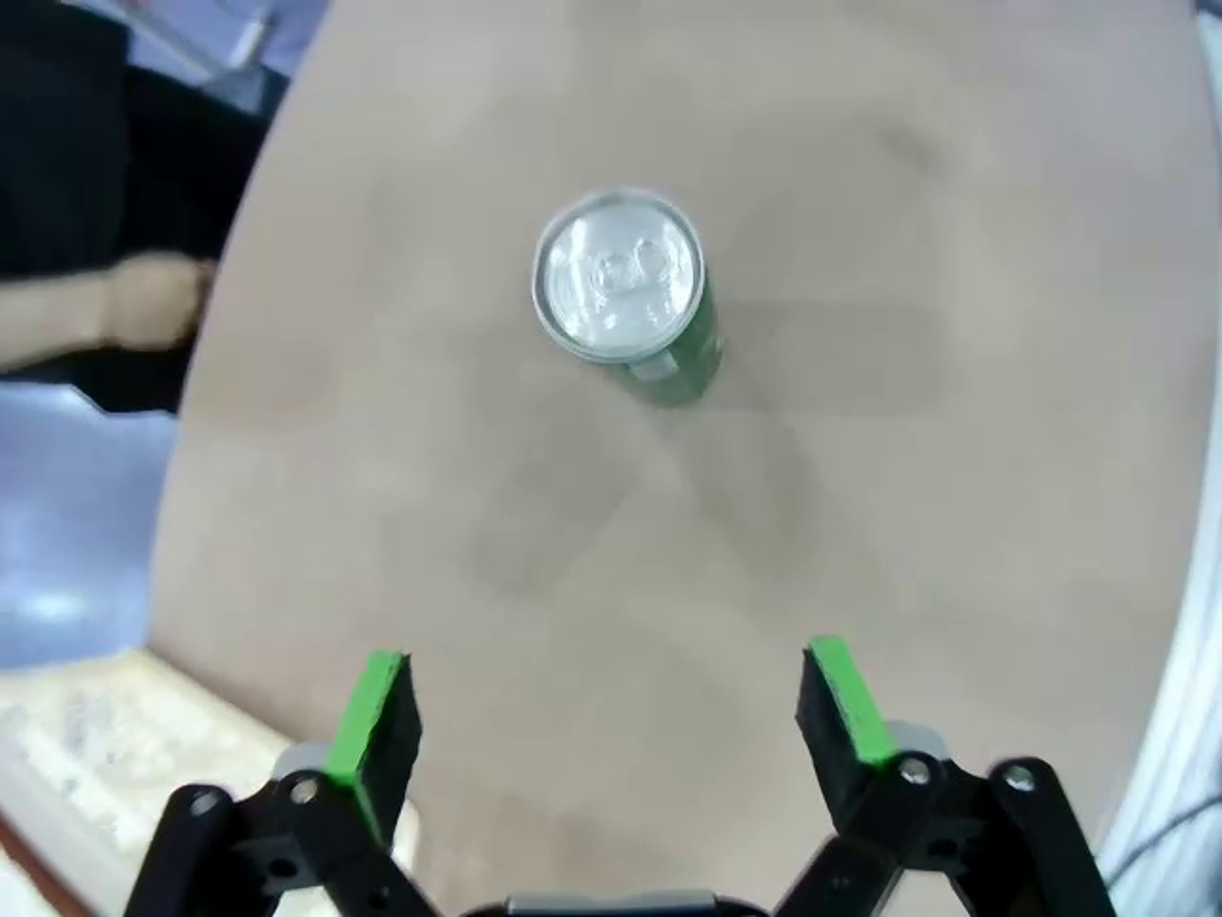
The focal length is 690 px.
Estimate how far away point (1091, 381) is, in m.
0.276
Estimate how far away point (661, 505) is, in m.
0.323
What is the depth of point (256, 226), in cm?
39.4
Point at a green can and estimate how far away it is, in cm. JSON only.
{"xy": [621, 287], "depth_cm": 19.9}
